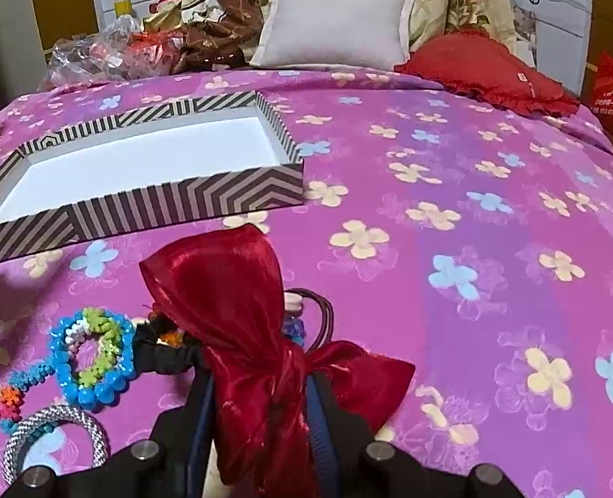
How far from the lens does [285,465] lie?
95 mm

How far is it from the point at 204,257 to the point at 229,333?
2.7 centimetres

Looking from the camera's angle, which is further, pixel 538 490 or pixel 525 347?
pixel 525 347

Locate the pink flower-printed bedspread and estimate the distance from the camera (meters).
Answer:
[511, 214], 0.293 meters

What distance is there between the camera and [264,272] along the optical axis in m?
0.124

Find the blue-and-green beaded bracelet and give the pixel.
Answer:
[95, 357]

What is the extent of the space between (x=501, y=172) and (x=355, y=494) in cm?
38.8

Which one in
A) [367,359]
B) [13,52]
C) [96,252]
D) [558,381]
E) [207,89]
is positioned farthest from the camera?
[13,52]

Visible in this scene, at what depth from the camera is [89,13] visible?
40.04 inches

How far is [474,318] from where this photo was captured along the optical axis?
0.656ft

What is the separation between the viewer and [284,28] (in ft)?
2.864

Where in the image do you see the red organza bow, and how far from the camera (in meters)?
[250,321], 0.115 meters

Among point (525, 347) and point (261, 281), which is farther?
point (525, 347)

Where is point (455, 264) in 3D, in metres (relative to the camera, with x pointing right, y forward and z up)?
(0.103, 0.237, -0.009)

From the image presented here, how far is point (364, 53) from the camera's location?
2.721 ft

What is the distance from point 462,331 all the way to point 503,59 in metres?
0.720

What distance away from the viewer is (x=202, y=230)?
0.858ft

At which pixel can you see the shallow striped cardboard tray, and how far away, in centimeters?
(154,194), 24.3 centimeters

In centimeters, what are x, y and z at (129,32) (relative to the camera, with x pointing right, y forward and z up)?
(-51.5, 89.2, 69.5)

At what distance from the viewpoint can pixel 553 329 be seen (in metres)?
0.193

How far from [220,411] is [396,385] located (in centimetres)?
7.3
